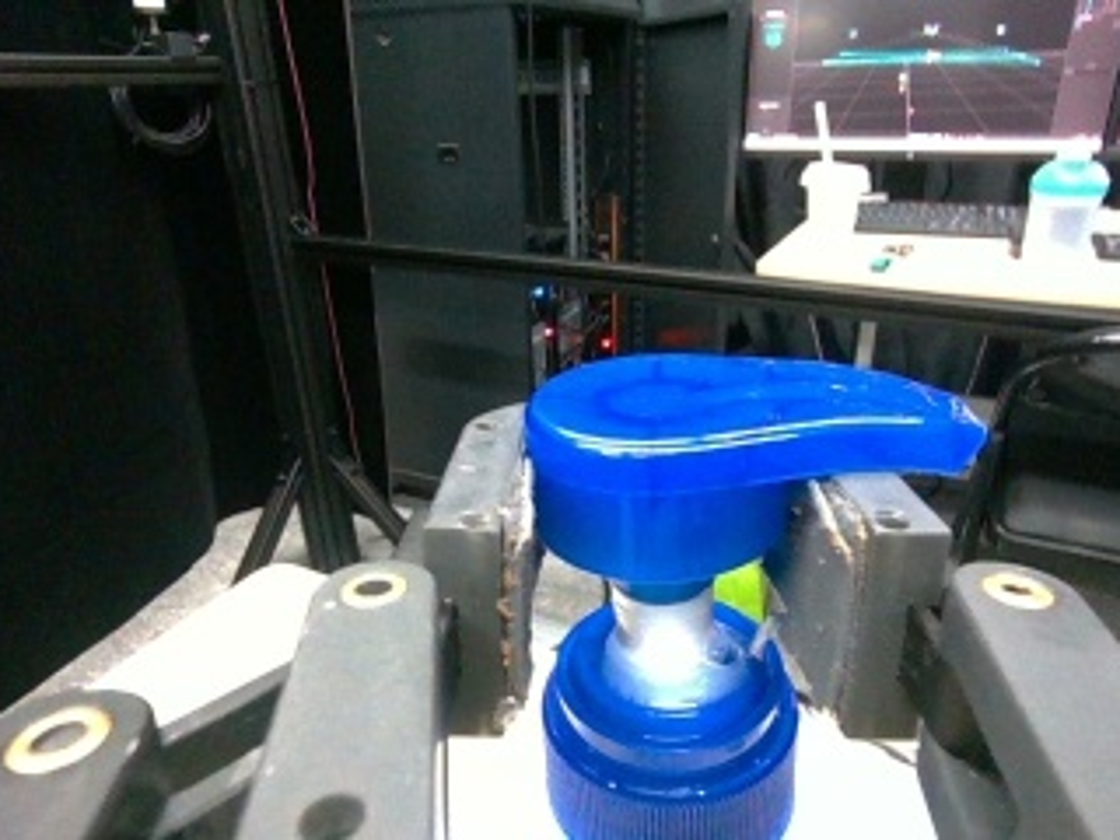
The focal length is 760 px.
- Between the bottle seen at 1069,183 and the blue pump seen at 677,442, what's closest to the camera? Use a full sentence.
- Of the bottle seen at 1069,183 and the blue pump seen at 677,442, the shallower in depth is the blue pump.
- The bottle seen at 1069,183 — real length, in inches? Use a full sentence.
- The estimate for the length of the bottle seen at 1069,183 is 5.4 in.
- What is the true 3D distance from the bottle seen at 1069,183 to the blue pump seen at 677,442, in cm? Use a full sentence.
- The real-world distance between the bottle seen at 1069,183 and the blue pump seen at 677,442 is approximately 112.4 cm.
